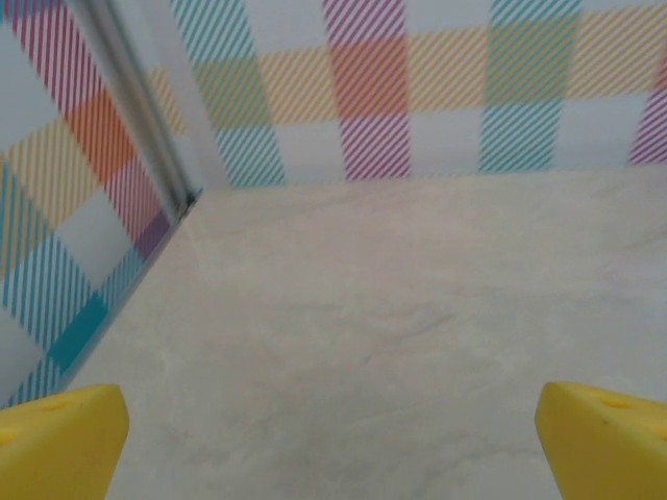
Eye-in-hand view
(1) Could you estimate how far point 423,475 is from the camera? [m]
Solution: 0.25
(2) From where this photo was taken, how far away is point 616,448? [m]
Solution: 0.07
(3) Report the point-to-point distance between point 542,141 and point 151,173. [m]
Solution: 0.52
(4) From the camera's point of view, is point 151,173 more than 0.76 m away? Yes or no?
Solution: No.
